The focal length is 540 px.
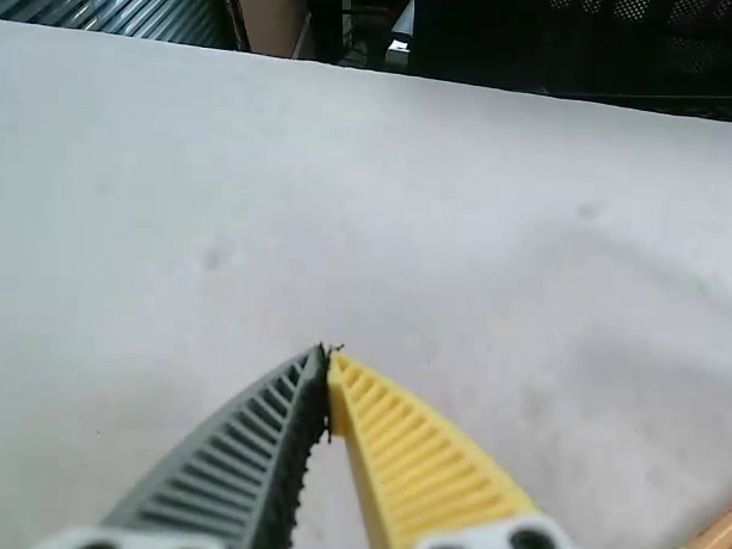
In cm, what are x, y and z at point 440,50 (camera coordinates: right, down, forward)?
(8.1, -24.4, 59.1)

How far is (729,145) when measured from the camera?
383 mm

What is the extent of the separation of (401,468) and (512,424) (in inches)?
6.30

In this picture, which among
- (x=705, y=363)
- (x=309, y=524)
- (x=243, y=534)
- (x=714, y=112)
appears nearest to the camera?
(x=243, y=534)

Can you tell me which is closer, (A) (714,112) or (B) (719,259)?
(B) (719,259)

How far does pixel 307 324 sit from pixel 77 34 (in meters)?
0.36

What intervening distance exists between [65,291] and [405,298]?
0.18m

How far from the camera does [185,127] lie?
37.9cm

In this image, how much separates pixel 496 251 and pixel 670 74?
0.36 meters

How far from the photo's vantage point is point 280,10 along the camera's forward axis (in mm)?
1140

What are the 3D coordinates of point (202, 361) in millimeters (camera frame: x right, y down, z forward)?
(-78, 41, 257)

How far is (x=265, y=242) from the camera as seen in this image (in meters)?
0.31

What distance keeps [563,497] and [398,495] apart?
160 mm

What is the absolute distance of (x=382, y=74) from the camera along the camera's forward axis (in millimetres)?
429

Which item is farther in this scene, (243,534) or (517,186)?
(517,186)

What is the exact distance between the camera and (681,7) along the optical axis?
0.48 m

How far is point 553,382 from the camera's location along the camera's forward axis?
0.836ft

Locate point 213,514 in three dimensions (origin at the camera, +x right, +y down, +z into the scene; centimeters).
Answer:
(-2.3, 3.7, 8.2)

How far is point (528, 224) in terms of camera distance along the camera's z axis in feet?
1.06

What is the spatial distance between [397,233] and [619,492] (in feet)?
0.56

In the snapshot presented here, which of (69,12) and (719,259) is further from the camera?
(69,12)

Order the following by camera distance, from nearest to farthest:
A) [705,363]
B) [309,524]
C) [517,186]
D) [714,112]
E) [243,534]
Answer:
1. [243,534]
2. [309,524]
3. [705,363]
4. [517,186]
5. [714,112]

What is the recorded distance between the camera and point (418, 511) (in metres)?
0.09
